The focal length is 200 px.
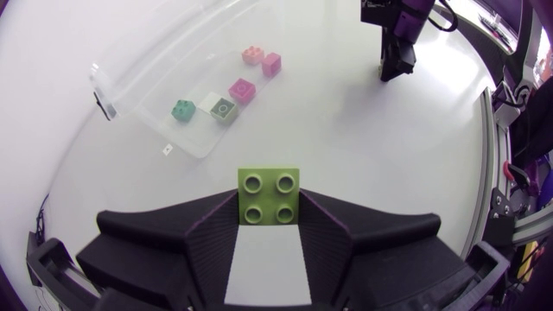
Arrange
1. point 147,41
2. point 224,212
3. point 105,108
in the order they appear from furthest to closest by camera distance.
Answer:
point 147,41
point 105,108
point 224,212

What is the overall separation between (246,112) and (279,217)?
9.23 inches

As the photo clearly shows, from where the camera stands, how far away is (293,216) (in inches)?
3.71

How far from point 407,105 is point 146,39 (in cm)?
44.9

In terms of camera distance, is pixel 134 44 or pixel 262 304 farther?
pixel 134 44

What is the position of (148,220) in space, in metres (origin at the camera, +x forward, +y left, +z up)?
(0.044, 0.034, -0.023)

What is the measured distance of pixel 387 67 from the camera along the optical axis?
25.2 cm

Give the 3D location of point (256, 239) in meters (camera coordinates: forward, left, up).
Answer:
(0.221, 0.015, -0.122)

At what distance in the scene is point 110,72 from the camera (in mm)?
210

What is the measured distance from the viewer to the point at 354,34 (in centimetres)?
37.8

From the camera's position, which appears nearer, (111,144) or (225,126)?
(225,126)

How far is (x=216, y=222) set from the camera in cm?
6.3

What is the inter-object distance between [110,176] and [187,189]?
8.02 inches

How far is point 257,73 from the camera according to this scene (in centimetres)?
32.3

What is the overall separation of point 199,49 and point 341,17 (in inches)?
17.42

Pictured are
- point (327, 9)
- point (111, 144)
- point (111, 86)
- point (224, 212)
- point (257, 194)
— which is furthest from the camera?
point (327, 9)

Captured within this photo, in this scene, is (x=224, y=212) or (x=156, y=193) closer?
(x=224, y=212)

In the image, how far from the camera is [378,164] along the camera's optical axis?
0.239m

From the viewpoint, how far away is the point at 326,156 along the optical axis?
0.258 meters

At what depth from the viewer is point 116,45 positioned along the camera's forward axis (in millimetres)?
201

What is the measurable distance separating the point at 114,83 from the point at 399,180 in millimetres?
441

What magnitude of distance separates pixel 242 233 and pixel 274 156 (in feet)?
0.367

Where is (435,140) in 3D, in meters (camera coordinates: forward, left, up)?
(0.237, -0.277, 0.001)
